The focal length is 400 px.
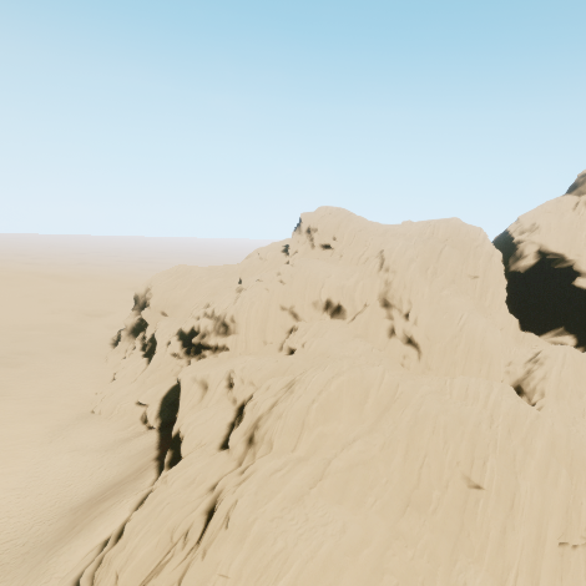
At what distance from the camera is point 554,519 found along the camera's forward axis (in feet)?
84.0

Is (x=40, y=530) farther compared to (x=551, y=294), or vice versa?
(x=551, y=294)

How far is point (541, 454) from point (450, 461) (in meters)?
7.51

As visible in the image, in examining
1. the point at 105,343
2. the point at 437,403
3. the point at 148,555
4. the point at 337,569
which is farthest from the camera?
the point at 105,343

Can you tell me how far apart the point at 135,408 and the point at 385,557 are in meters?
35.8

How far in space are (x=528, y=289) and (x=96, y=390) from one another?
194 feet

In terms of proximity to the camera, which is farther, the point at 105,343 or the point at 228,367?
the point at 105,343

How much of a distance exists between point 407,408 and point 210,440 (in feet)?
48.2

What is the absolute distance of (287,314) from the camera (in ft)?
145

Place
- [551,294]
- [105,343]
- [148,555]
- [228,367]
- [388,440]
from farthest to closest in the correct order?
1. [105,343]
2. [551,294]
3. [228,367]
4. [388,440]
5. [148,555]

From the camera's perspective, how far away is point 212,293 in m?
66.6

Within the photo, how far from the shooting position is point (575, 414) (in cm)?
3333

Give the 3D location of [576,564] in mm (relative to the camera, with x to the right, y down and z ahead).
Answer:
(20597, 19672, 27121)

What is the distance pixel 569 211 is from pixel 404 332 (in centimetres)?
3257

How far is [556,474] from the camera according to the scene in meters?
27.0

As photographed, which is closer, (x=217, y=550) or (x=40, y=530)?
(x=217, y=550)

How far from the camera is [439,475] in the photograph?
1038 inches

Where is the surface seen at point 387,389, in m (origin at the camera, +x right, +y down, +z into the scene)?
(7.15, 7.23, 29.35)

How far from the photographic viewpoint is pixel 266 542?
18.7 m

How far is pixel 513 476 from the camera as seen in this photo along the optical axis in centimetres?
2582

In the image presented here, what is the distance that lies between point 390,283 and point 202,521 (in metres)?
30.0

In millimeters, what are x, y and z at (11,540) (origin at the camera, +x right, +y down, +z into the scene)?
(-18989, 16932, 29878)

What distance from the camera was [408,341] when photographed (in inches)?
1581
